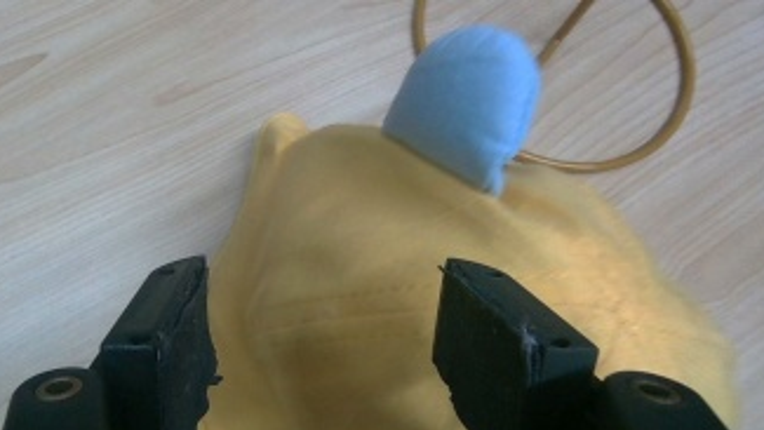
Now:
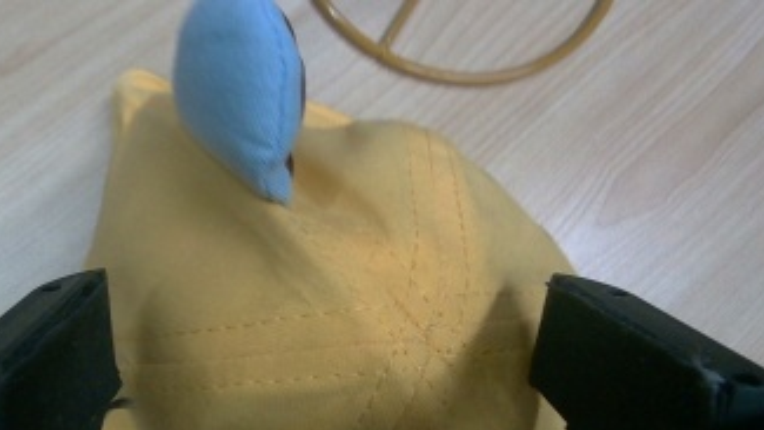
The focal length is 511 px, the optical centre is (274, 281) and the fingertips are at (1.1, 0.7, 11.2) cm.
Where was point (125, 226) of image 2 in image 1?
[314, 217]
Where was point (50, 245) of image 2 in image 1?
[179, 250]
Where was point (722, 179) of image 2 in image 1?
out of view
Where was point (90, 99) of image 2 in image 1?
[230, 135]
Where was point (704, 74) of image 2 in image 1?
[762, 190]
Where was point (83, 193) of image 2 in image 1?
[215, 210]
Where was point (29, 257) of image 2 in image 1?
[158, 257]
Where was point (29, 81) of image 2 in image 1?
[182, 112]
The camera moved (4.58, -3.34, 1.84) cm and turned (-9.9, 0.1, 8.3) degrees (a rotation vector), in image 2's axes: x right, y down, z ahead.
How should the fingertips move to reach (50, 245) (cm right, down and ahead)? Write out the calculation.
In image 1: (179, 250)
Lens distortion: small
With the camera's turn undone = (179, 250) rotated by (9.9, -0.1, -8.3) degrees = (166, 174)
Parallax in x = 166 − 50 = 116 px
Pixels from centre = 166 − 274 = -108 px
Depth = (focal length × move right − pixels from centre × move ahead) / parallax = (511 × 4.58 − (-108) × 1.84) / 116 = (2340.38 − (-198.72)) / 116 = 2539.1 / 116 = 21.9 cm
Right of the camera = (x − centre x) × depth / focal length = (50 − 274) × 21.9 / 511 = -9.6 cm
Down from the camera = (y − centre y) × depth / focal length = (245 − 281) × 21.9 / 511 = -1.5 cm
Offset = (right, down, depth) − fingertips = (-9.6, -1.5, 21.9) − (1.1, 0.7, 11.2) = (-10.7, -2.2, 10.7) cm
Between the fingers? no
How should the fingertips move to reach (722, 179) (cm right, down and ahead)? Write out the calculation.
In image 1: out of view, so can't triangulate
Estimated depth ≈ 23.2 cm
Right of the camera ≈ 20.6 cm
Down from the camera ≈ -4.7 cm
Offset = (right, down, depth) − fingertips = (20.6, -4.7, 23.2) − (1.1, 0.7, 11.2) = (19.5, -5.4, 12.0) cm
Between the fingers? no
